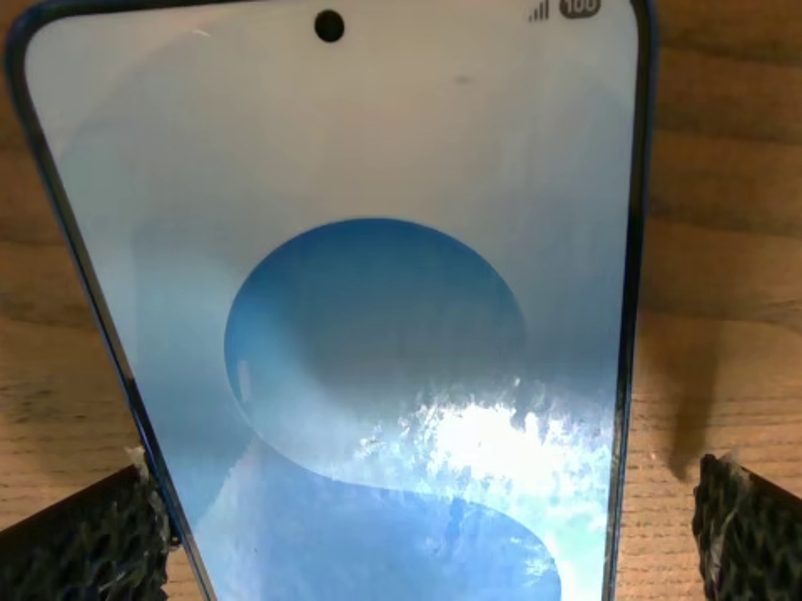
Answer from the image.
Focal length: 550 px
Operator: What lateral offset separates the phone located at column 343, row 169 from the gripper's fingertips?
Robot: left 1.3 cm
